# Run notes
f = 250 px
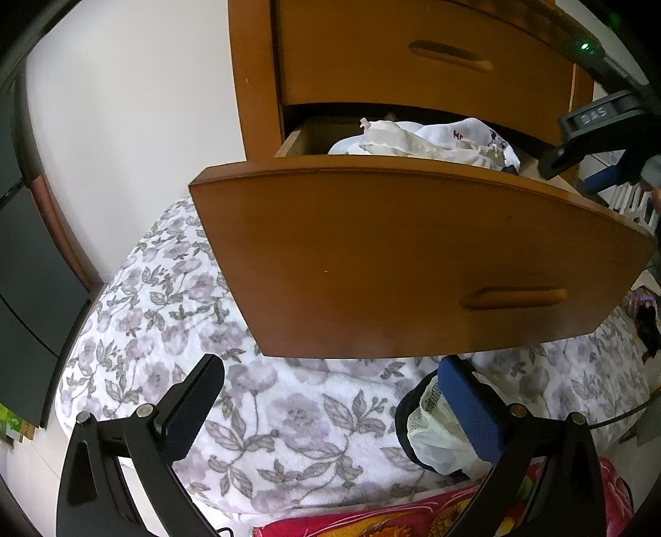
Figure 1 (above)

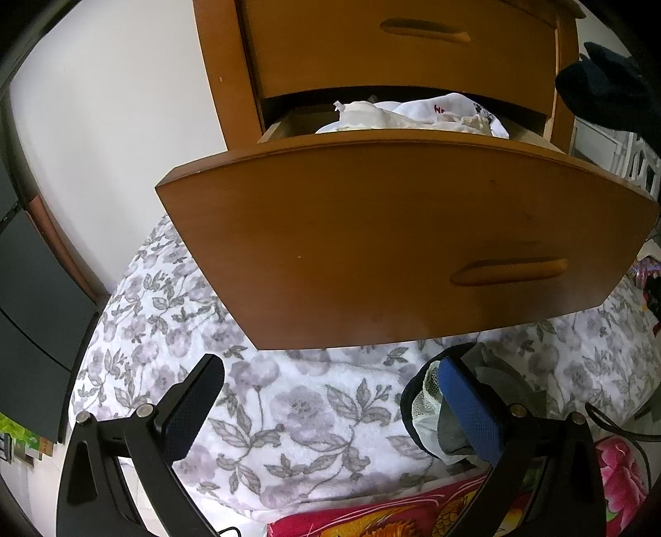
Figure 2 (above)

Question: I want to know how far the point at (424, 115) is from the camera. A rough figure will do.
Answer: 17 cm

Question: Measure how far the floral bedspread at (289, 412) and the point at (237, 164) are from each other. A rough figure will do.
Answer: 27 cm

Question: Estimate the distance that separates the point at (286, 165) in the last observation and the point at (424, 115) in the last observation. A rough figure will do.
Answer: 17 cm

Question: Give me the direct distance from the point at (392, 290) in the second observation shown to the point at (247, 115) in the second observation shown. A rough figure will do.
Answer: 24 cm

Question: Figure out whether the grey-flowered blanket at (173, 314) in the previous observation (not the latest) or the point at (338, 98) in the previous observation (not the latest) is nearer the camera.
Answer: The point at (338, 98) in the previous observation (not the latest)

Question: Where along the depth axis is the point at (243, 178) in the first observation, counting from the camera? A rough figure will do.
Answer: 9 cm

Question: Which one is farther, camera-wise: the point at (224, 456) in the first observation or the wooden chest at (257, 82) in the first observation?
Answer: The point at (224, 456) in the first observation

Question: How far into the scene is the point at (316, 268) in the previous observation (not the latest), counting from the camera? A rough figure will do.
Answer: 12 cm

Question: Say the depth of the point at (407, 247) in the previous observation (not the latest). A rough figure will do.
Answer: 11 cm

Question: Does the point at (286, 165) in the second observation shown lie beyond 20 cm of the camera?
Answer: No

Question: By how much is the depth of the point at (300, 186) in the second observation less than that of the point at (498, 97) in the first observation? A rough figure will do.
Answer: 9 cm

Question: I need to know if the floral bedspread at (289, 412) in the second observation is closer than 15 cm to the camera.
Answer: No

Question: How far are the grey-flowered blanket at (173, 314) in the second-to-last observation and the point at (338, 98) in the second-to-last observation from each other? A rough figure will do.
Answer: 40 cm

